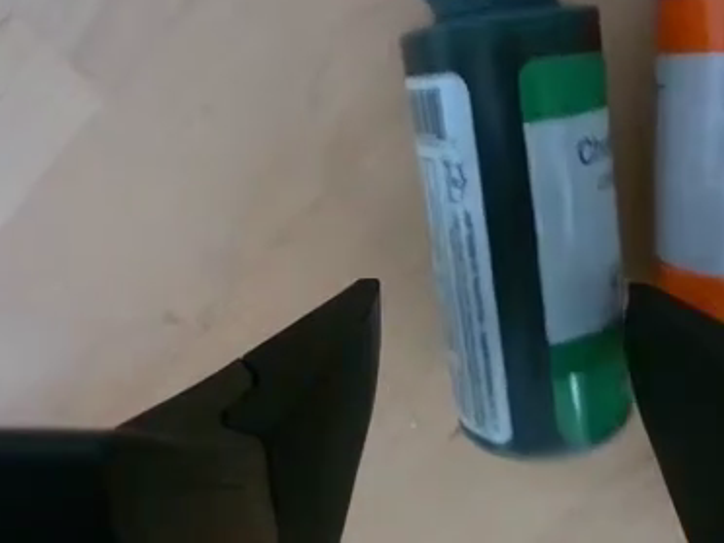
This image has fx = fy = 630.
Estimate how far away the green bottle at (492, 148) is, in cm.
10.4
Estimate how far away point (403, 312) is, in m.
0.14
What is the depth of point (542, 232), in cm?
10.0
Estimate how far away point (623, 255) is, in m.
0.14
